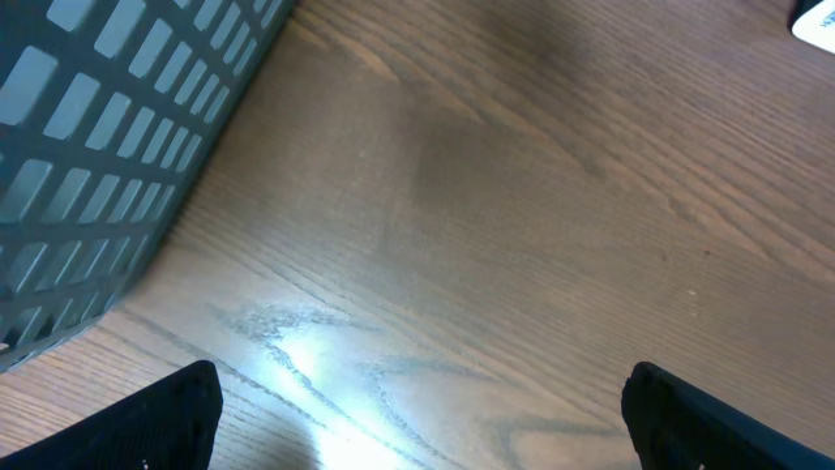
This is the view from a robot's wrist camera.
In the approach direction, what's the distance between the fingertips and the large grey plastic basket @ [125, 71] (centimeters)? around 11.8 cm
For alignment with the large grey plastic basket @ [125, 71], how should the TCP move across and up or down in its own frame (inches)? 4.9 in to the left; 2.2 in up
